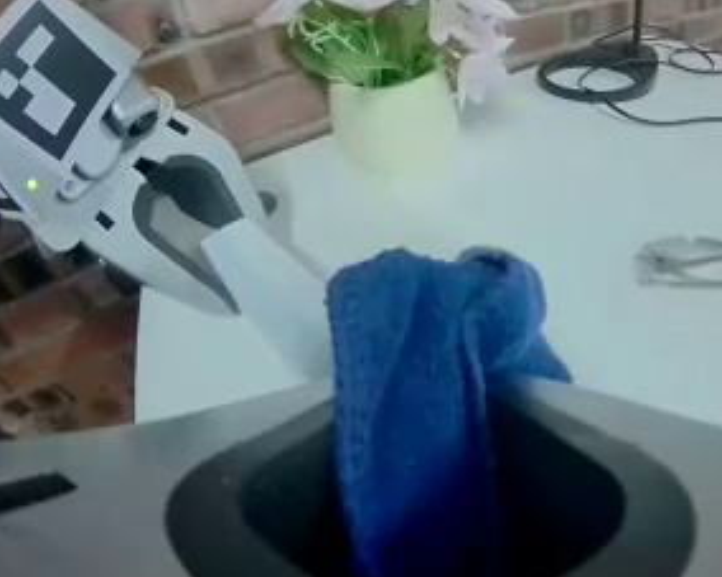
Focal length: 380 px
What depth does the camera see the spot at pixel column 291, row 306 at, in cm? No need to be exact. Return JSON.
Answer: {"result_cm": 20}
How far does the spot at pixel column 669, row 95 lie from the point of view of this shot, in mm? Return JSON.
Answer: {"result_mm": 302}
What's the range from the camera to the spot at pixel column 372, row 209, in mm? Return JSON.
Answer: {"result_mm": 293}
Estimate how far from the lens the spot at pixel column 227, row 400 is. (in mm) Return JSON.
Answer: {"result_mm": 210}
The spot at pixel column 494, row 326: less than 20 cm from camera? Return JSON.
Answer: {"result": true}
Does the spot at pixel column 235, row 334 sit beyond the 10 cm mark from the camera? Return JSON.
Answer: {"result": true}
